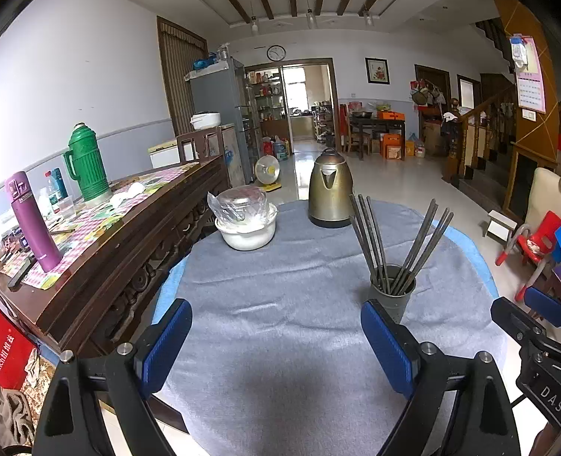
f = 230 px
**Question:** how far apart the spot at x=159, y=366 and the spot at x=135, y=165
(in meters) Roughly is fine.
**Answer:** 2.10m

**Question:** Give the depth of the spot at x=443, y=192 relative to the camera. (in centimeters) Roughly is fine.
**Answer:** 233cm

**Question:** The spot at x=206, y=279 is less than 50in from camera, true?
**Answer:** yes

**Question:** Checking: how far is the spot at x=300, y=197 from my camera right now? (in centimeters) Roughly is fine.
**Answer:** 256cm

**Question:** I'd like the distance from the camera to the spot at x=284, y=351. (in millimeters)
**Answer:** 357mm

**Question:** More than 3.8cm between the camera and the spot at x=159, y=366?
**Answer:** yes

